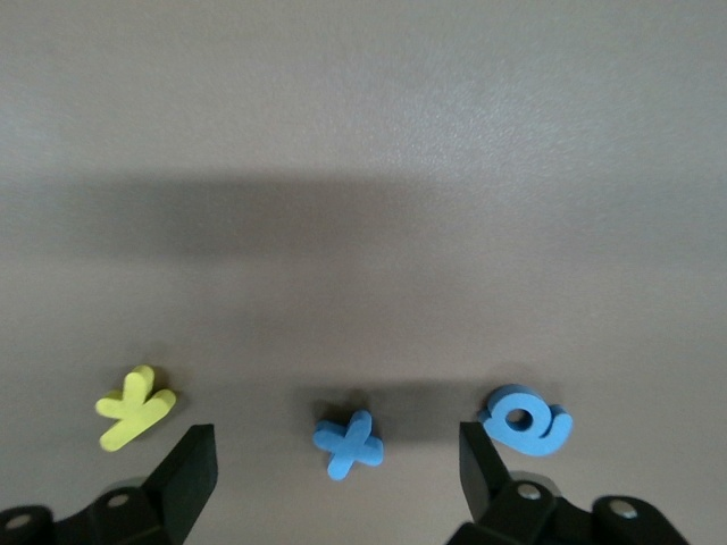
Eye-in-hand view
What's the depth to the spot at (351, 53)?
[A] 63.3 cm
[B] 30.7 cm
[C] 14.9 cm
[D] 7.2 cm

[C] 14.9 cm

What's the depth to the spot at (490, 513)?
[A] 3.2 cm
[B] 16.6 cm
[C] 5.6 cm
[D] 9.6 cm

[D] 9.6 cm

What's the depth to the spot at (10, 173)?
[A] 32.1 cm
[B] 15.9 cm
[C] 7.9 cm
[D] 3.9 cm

[B] 15.9 cm

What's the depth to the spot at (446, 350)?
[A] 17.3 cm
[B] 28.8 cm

[A] 17.3 cm

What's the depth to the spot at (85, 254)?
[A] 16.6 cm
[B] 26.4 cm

[A] 16.6 cm

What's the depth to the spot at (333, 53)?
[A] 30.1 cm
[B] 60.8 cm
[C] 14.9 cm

[C] 14.9 cm

